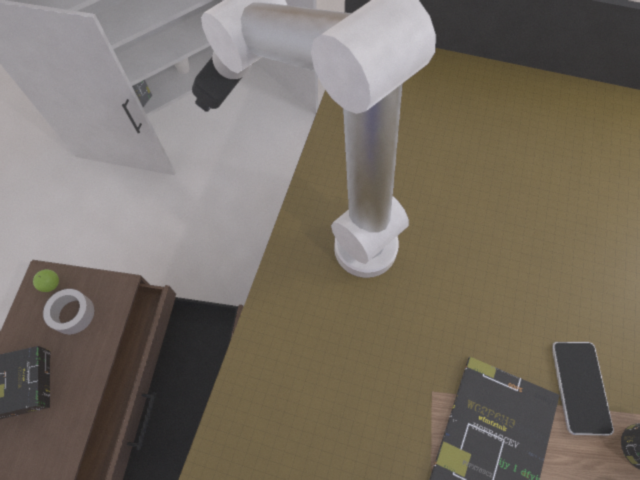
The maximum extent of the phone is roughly 0.153 m.
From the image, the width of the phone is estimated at 0.078 m.
